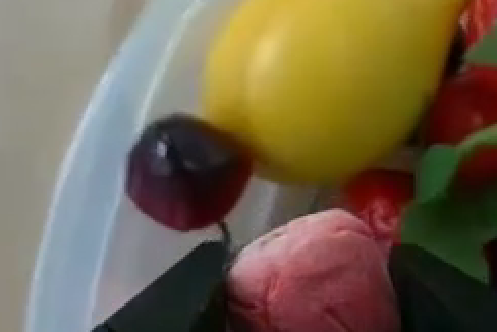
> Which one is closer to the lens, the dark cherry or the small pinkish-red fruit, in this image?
the small pinkish-red fruit
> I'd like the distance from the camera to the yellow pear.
approx. 11.7 cm
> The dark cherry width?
approx. 2.1 cm
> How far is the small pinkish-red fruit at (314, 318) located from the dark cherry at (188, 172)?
approx. 3.8 cm
